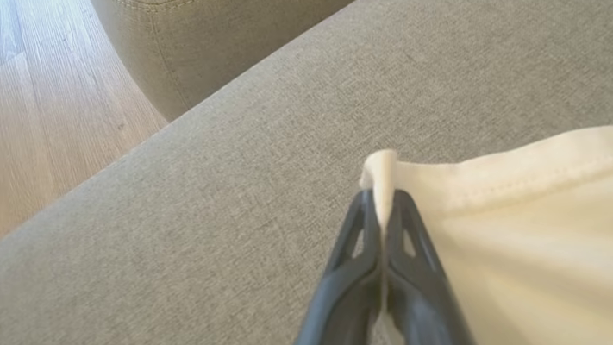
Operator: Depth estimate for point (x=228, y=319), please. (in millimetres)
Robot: Depth: 143 mm.
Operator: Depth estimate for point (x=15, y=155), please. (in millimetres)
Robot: Depth: 827 mm.
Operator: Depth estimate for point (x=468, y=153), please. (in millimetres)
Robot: Depth: 133 mm.
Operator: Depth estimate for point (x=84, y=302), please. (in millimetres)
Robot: Depth: 171 mm.
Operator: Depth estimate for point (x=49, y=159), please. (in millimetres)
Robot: Depth: 793 mm.
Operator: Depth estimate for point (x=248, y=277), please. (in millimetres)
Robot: Depth: 147 mm.
